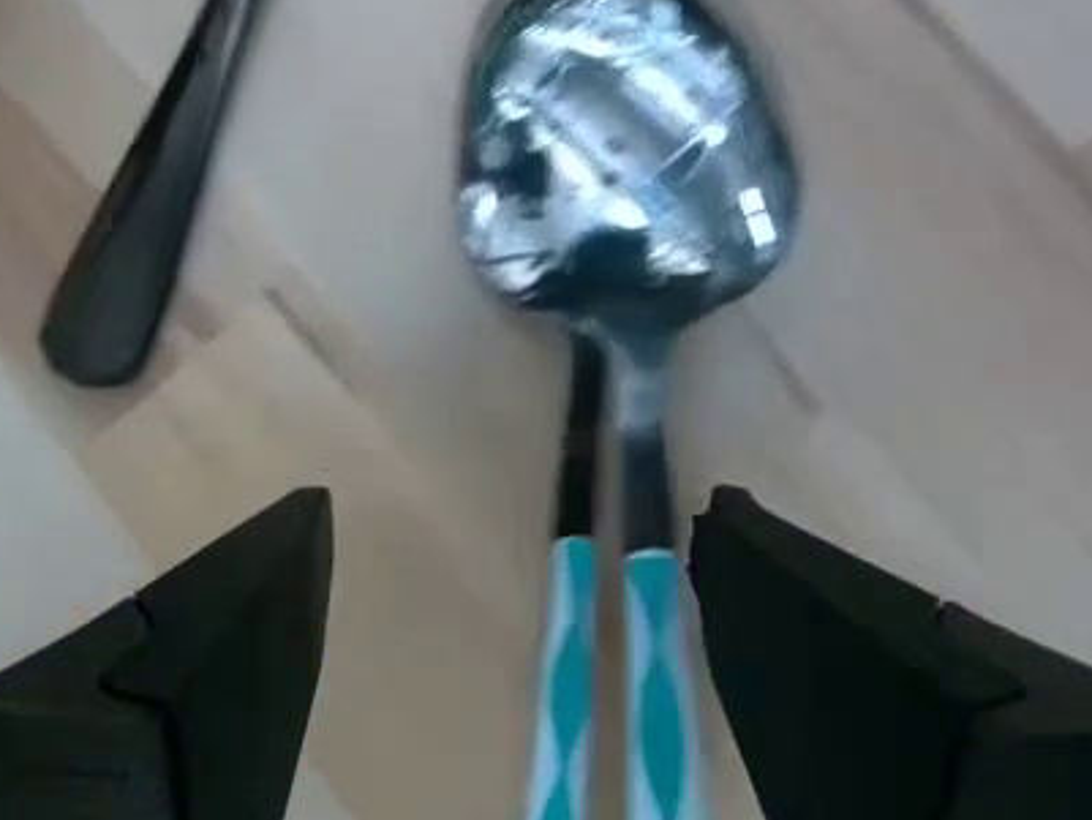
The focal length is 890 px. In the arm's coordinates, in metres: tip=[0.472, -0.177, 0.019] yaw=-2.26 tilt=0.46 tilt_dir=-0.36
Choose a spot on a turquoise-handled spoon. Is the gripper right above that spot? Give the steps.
Turquoise-handled spoon: at (633, 132)
Where the gripper would land: (521, 519)
Error right in the picture ~ 0.015 m
Error up in the picture ~ 0.048 m
Picture right, in the arm's axes = (cos(yaw), sin(yaw)) = (cos(-2.26), sin(-2.26)) = (-0.636, -0.772)
Picture up, in the arm's axes = (-sin(yaw), cos(yaw)) = (0.772, -0.636)
Move = error right * picture right + error up * picture up = 0.015 * (-0.636, -0.772) + 0.048 * (0.772, -0.636) = (0.028, -0.042) m
Goal = tip + move = (0.472, -0.177) + (0.028, -0.042) = (0.500, -0.219) m
Distance to move = sqrt(0.028**2 + (-0.042)**2) = 0.050 m
Lined up (within 0.02 m)? 0.050 >= 0.02, so no
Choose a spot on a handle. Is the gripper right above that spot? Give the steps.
Handle: at (657, 696)
Where the gripper would land: (521, 519)
Error right in the picture ~ 0.018 m
Error up in the picture ~ -0.022 m
Picture right, in the arm's axes = (cos(yaw), sin(yaw)) = (cos(-2.26), sin(-2.26)) = (-0.636, -0.772)
Picture up, in the arm's axes = (-sin(yaw), cos(yaw)) = (0.772, -0.636)
Move = error right * picture right + error up * picture up = 0.018 * (-0.636, -0.772) + (-0.022) * (0.772, -0.636) = (-0.028, 0.000) m
Goal = tip + move = (0.472, -0.177) + (-0.028, 0.000) = (0.444, -0.177) m
Distance to move = sqrt((-0.028)**2 + 0.000**2) = 0.028 m
Lined up (within 0.02 m)? 0.028 >= 0.02, so no
